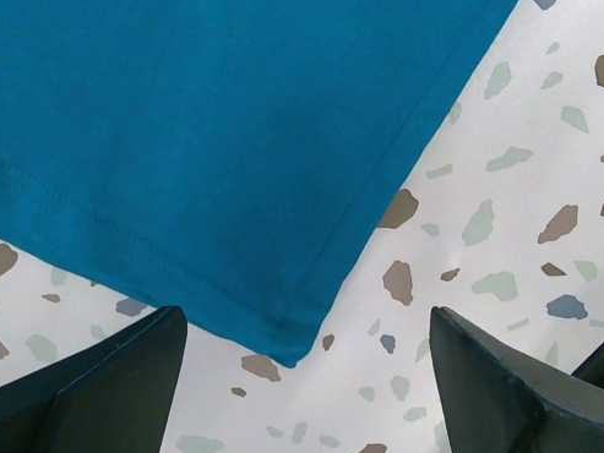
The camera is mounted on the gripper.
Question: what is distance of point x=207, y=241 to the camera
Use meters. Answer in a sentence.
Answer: Point x=207, y=241 has a depth from the camera of 0.196 m.

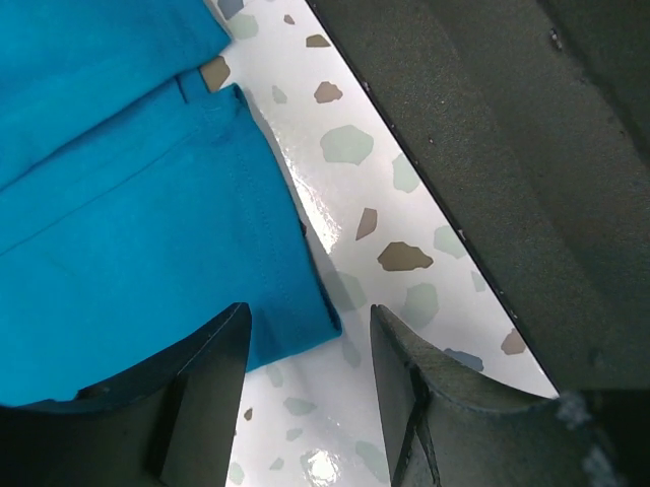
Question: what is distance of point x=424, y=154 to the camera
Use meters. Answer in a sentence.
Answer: Point x=424, y=154 has a depth from the camera of 0.149 m.

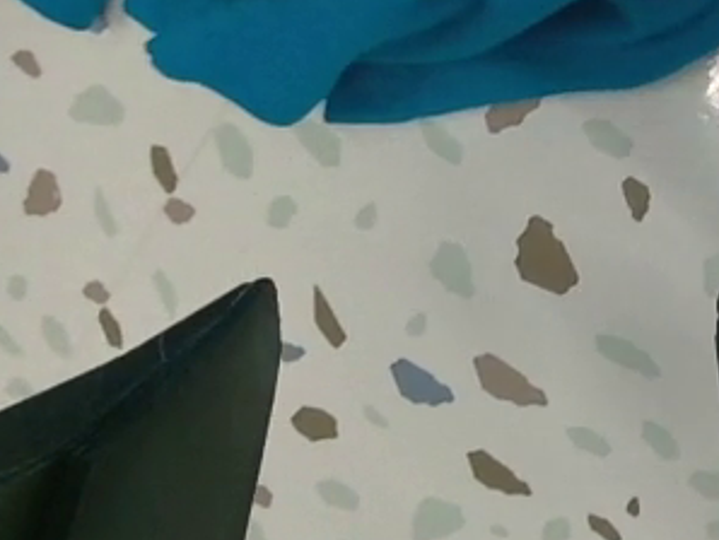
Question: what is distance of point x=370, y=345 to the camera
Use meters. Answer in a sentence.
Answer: Point x=370, y=345 has a depth from the camera of 0.261 m.

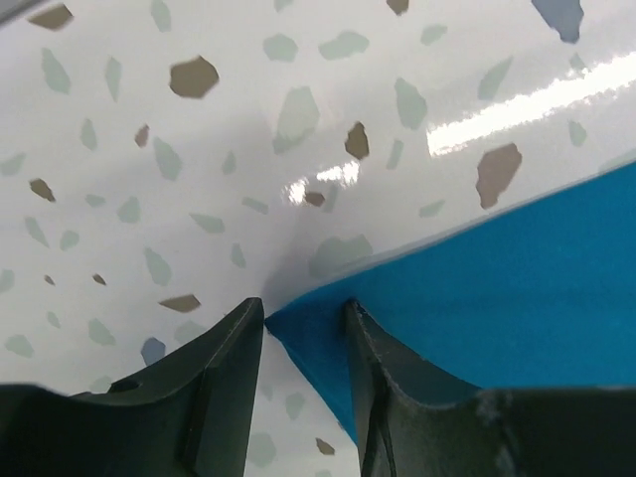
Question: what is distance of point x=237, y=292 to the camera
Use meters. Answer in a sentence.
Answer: Point x=237, y=292 has a depth from the camera of 0.159 m.

